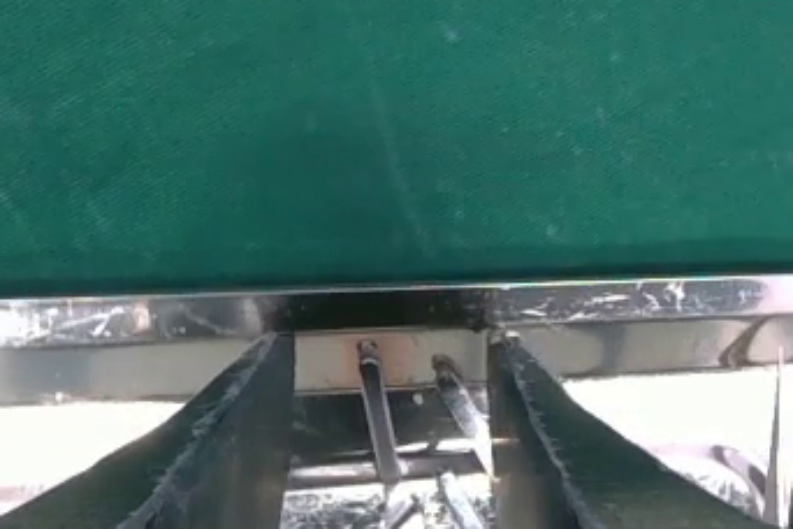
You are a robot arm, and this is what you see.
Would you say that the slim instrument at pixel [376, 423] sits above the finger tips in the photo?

no

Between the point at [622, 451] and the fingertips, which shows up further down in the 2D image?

the point at [622, 451]

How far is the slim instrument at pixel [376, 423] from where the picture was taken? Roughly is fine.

16 cm

